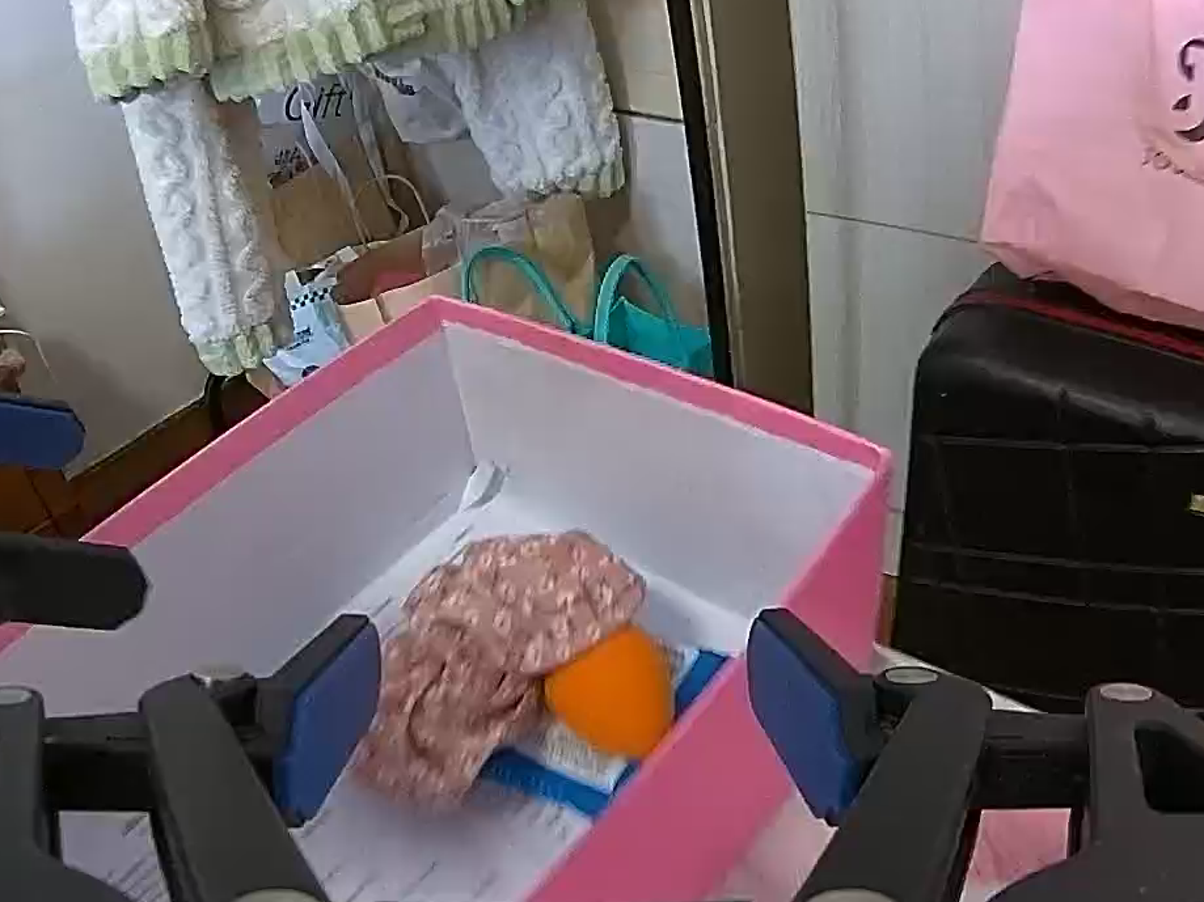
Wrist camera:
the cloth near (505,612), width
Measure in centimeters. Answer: 6.1 cm.
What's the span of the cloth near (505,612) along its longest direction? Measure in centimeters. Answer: 11.3 cm.
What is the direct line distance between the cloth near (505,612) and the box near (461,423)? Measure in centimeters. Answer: 13.9 cm.
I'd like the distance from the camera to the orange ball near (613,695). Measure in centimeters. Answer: 29.5 cm.
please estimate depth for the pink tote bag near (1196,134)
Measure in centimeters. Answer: 58.4 cm.
